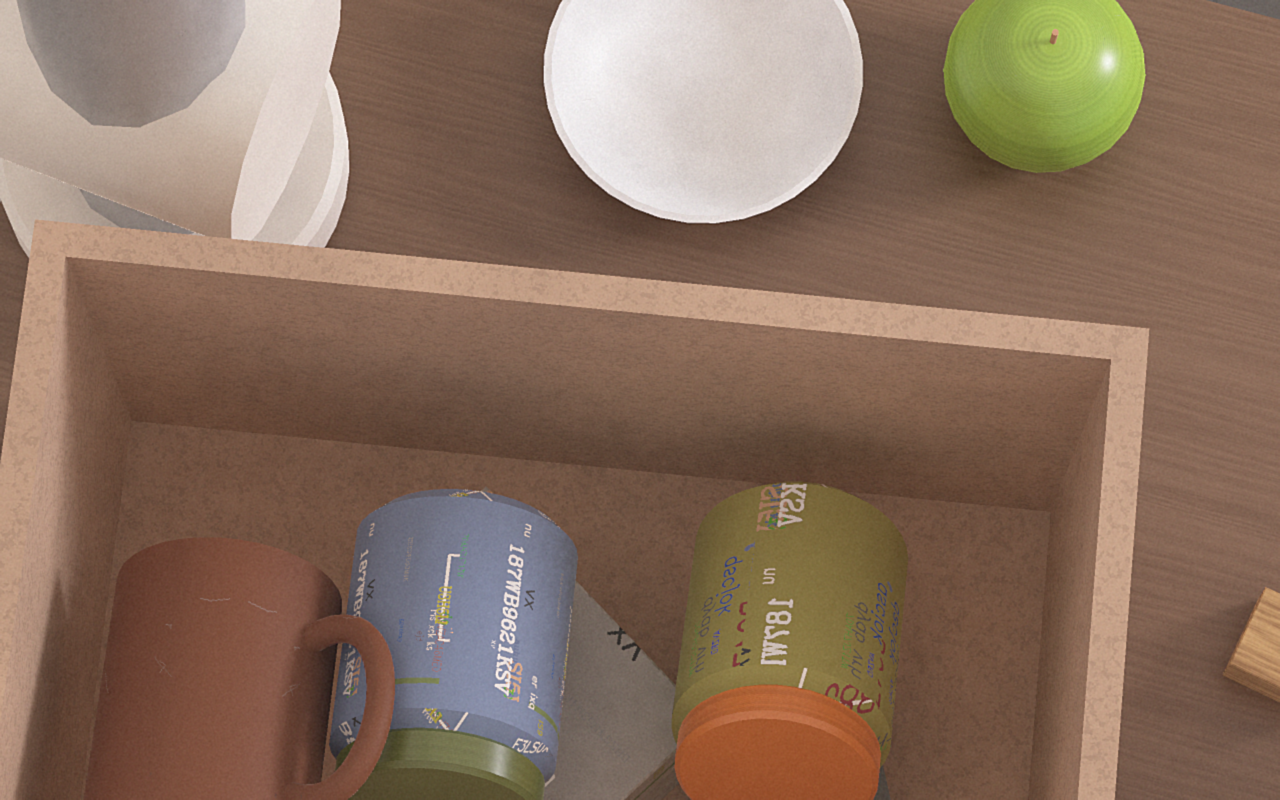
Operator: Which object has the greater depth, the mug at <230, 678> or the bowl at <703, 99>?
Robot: The bowl.
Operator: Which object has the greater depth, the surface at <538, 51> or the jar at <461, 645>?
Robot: The surface at <538, 51>.
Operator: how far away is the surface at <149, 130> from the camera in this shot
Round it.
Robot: 1.6 m.
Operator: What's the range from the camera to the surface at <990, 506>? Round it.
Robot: 1.7 m.
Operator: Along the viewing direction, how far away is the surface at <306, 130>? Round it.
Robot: 1.7 m.
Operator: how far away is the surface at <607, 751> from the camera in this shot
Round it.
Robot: 1.6 m.
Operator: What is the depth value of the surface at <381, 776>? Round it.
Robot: 1.5 m.
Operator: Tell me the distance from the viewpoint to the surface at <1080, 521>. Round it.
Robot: 1.6 m.
